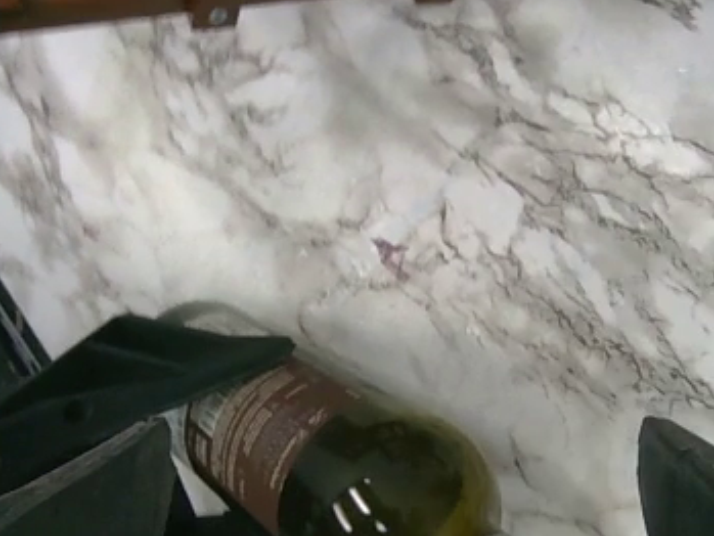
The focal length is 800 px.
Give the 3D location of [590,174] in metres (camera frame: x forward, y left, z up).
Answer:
(0.352, -0.104, 0.041)

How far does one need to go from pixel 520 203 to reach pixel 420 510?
0.174m

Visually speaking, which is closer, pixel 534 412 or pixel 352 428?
pixel 352 428

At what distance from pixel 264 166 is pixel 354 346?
11.0cm

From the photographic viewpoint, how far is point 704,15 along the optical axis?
13.11 inches

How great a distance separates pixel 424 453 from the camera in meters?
0.251

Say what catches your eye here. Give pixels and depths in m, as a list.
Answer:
- held bottle (369, 500): 0.242 m

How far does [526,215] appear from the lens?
0.365m

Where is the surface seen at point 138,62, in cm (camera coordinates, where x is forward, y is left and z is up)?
(49.0, 12.6, 11.9)

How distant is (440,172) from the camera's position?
0.388 m

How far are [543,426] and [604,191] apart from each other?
0.108 metres

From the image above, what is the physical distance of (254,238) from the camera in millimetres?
439

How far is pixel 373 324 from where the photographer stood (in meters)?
0.400

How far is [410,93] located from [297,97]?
0.216ft

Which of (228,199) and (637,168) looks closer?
(637,168)

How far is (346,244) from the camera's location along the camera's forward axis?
1.348ft

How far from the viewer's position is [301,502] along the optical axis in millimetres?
255

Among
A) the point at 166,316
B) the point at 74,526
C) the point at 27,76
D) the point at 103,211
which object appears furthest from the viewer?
the point at 27,76
